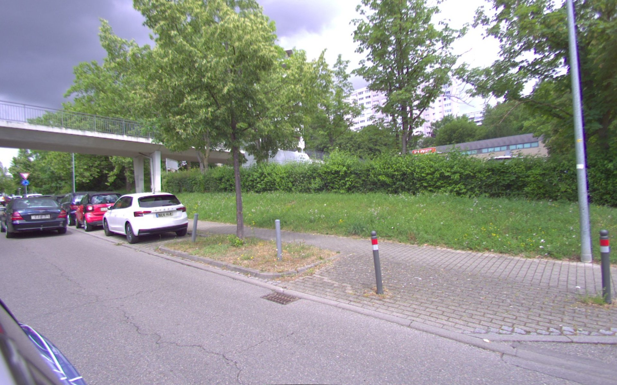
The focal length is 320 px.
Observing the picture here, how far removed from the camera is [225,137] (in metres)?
7.15

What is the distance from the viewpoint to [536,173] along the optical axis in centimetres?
899

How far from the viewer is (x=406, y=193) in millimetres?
11358

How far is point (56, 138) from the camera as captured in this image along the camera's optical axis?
21721 mm

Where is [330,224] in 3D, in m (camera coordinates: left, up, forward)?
(-0.80, -0.96, 9.70)

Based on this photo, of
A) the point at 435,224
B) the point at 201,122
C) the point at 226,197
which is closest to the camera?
the point at 201,122

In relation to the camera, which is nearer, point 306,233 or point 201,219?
point 306,233

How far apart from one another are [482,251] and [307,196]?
8125 millimetres

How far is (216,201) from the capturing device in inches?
629

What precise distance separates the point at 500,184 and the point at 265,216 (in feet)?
25.8

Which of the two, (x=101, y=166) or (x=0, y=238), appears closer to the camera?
(x=0, y=238)

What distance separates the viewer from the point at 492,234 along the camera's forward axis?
277 inches

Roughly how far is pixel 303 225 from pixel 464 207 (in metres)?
4.67

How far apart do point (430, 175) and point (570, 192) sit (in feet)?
12.1

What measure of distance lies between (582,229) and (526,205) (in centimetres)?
190

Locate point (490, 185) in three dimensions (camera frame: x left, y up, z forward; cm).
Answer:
(-595, 19, 1021)

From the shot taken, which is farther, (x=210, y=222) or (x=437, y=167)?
(x=210, y=222)

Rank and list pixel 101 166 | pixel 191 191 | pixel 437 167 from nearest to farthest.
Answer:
pixel 437 167
pixel 191 191
pixel 101 166

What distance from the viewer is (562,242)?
6.14 metres

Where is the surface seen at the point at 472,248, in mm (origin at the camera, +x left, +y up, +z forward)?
(-3542, -1171, 6729)

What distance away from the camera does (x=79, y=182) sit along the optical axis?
117ft

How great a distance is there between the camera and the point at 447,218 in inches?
330

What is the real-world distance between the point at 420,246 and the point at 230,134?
531cm
